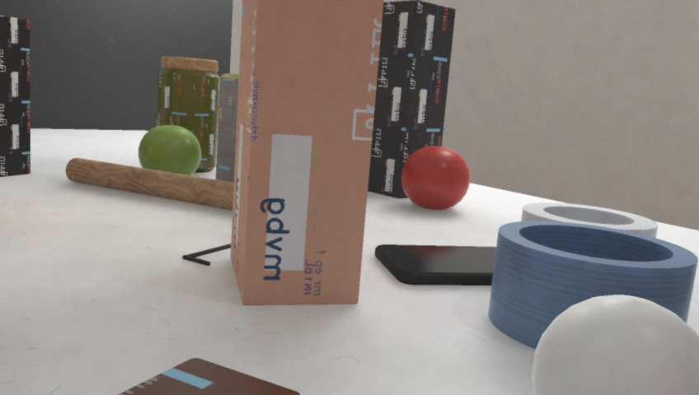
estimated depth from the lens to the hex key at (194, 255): 41.2 centimetres
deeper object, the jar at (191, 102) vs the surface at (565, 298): The jar at (191, 102)
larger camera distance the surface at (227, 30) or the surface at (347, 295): The surface at (227, 30)
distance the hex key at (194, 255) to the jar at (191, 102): 38.1 centimetres
